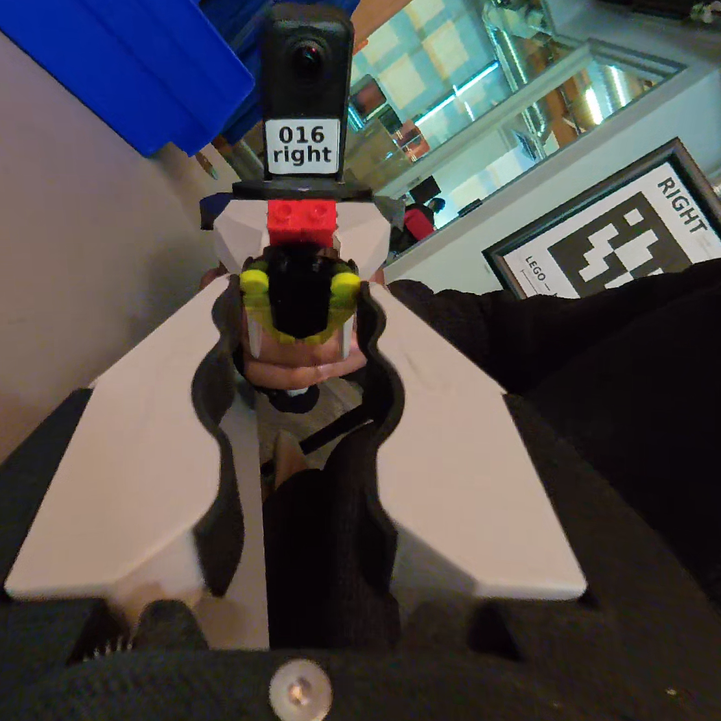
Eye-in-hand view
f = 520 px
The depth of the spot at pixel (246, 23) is 156.6 centimeters.
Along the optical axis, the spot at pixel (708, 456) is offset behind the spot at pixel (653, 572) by 19.1 centimeters.
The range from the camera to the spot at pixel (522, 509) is 7.7 centimeters.
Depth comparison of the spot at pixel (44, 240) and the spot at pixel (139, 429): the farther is the spot at pixel (44, 240).
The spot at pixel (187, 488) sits 7.4 centimeters from the camera.
